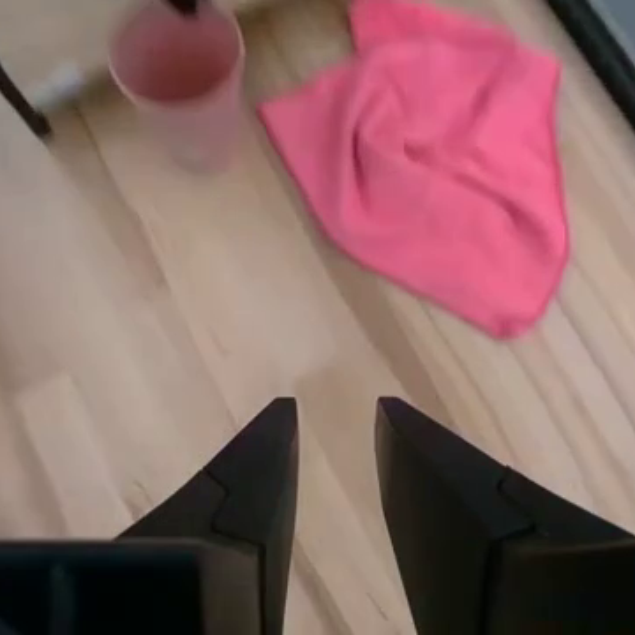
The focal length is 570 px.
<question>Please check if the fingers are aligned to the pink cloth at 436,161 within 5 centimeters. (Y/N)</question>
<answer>N</answer>
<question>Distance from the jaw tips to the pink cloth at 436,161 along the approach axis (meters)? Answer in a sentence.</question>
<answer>The pink cloth at 436,161 lies ahead of the gripper tips, along the gripper axis, by 0.356 meters.</answer>
